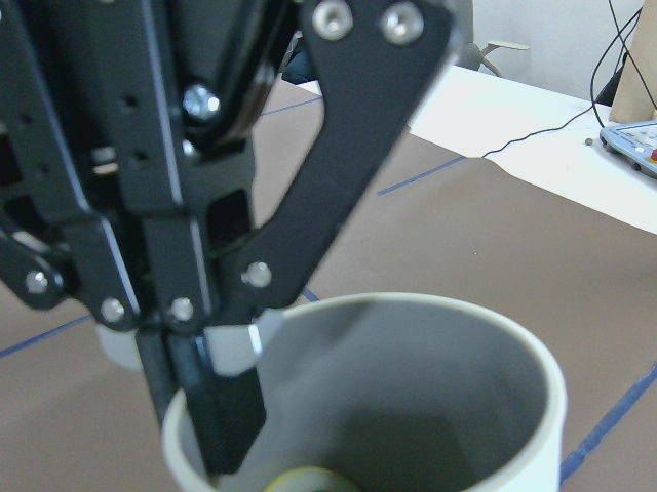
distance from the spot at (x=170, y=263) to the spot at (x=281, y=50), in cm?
I'd say 5.0cm.
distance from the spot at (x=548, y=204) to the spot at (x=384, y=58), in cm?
I'd say 65.2cm.
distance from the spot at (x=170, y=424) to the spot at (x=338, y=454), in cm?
I'd say 6.2cm.
